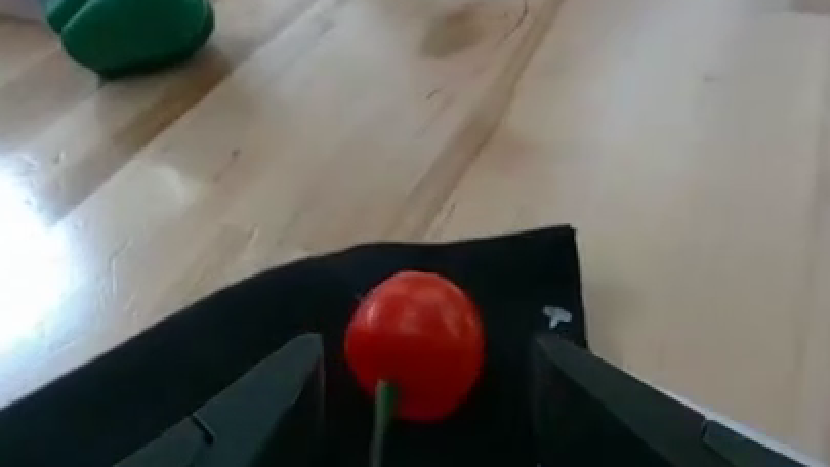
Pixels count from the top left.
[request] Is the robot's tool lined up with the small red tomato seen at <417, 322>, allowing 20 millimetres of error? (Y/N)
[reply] Y
